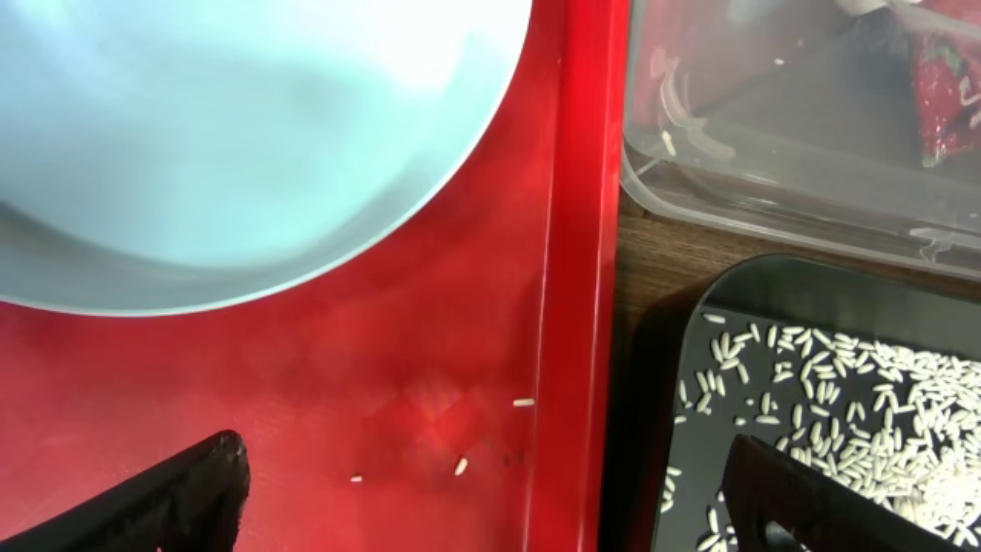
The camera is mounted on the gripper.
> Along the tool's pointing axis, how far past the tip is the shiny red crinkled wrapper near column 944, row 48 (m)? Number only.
0.116
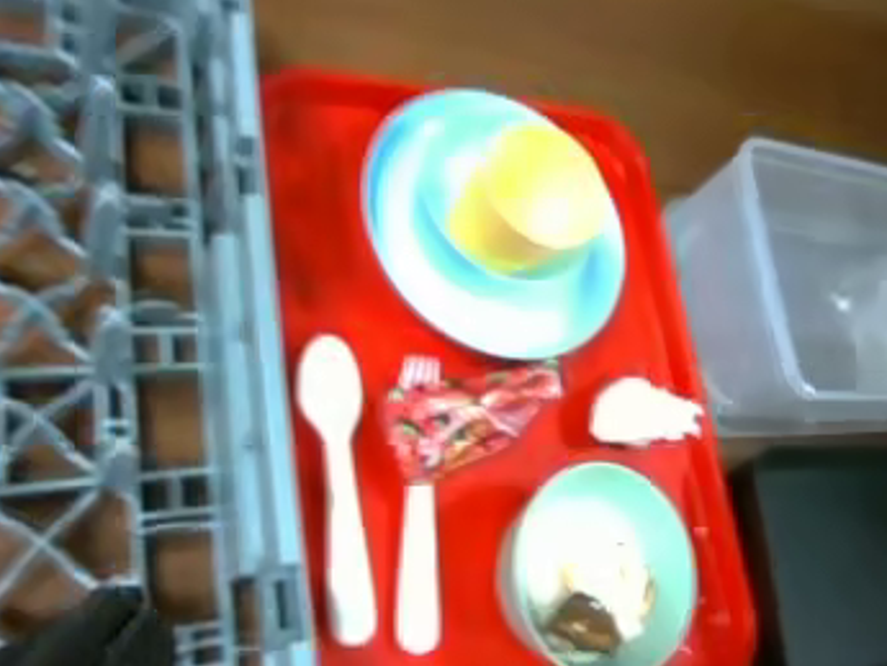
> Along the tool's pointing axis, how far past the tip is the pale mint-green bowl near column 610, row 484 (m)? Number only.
0.345
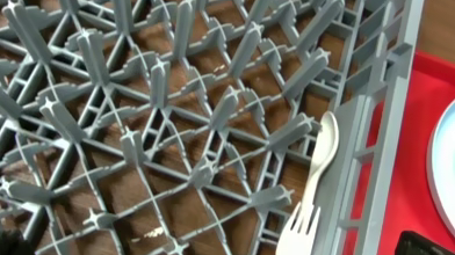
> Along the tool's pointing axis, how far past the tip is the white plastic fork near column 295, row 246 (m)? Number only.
0.136
